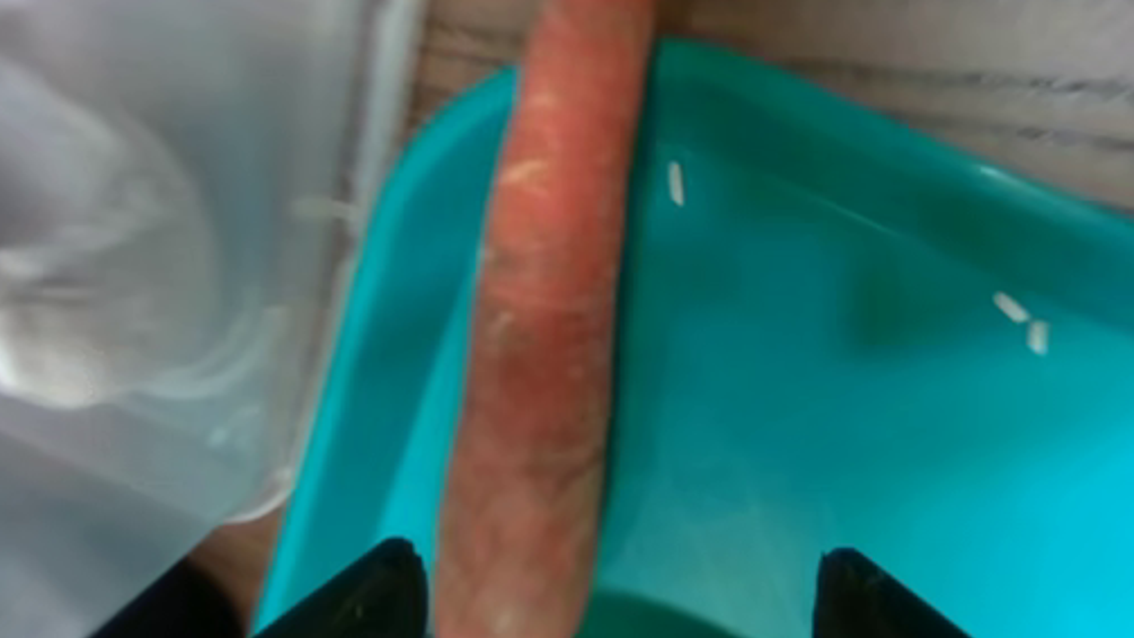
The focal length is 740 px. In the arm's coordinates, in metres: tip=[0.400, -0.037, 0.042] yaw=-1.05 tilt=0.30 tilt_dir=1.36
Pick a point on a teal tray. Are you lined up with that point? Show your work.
Teal tray: at (1108, 521)
Where the gripper would land: (672, 436)
Error right in the picture: about 0.076 m
Error up in the picture: about -0.008 m
Picture right, in the arm's axes = (cos(yaw), sin(yaw)) = (cos(-1.05), sin(-1.05)) = (0.498, -0.867)
Picture up, in the arm's axes = (-sin(yaw), cos(yaw)) = (0.867, 0.498)
Move = error right * picture right + error up * picture up = 0.076 * (0.498, -0.867) + (-0.008) * (0.867, 0.498) = (0.031, -0.070) m
Target = tip + move = (0.400, -0.037) + (0.031, -0.070) = (0.431, -0.107) m
Length of the move = sqrt(0.031^2 + (-0.070)^2) = 0.077 m
Lined up (within 0.02 m)? 0.077 >= 0.02, so no
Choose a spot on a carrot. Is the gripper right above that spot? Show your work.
Carrot: at (526, 461)
Where the gripper would land: (672, 436)
Error right in the picture: about -0.019 m
Error up in the picture: about 0.005 m (measured parallel to the ground, though from here the point appears below the landing spot)
Picture right, in the arm's axes = (cos(yaw), sin(yaw)) = (cos(-1.05), sin(-1.05)) = (0.498, -0.867)
Picture up, in the arm's axes = (-sin(yaw), cos(yaw)) = (0.867, 0.498)
Move = error right * picture right + error up * picture up = -0.019 * (0.498, -0.867) + 0.005 * (0.867, 0.498) = (-0.005, 0.019) m
Target = tip + move = (0.400, -0.037) + (-0.005, 0.019) = (0.395, -0.018) m
Length of the move = sqrt((-0.005)^2 + 0.019^2) = 0.01965 m
Lined up (within 0.02 m)? 0.01965 < 0.02, so yes
